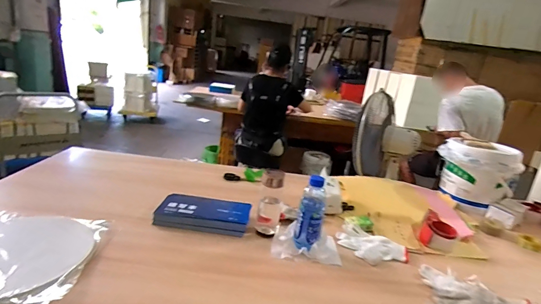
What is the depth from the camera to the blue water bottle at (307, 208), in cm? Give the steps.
Edges: (318, 175), (304, 250)
Real span across the line of sight ≈ 20.1 cm
Span in the image = √((318 - 304)² + (250 - 175)²) = 76 px
Focal length ≈ 320 px
Depth = focal length × real span / span in the image = 320 × 20.1 / 76 = 84.6 cm
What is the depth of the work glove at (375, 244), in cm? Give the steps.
Edges: (336, 232), (407, 262)
Real span across the line of sight ≈ 21.7 cm
Span in the image = √((407 - 336)² + (262 - 232)²) = 77 px
Depth = focal length × real span / span in the image = 320 × 21.7 / 77 = 90.2 cm
